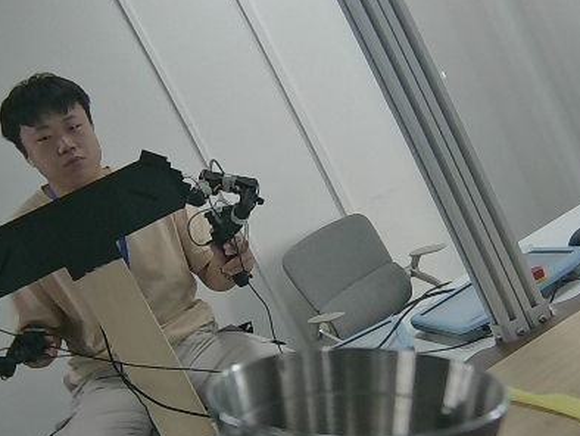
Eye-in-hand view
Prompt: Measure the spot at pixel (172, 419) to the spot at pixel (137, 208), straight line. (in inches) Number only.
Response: 16.0

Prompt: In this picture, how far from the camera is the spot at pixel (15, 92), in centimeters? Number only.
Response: 164.0

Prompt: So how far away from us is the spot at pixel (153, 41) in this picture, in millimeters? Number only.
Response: 2658

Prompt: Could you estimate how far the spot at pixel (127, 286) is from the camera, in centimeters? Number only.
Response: 129.1

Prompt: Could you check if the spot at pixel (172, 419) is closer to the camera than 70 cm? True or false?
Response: False

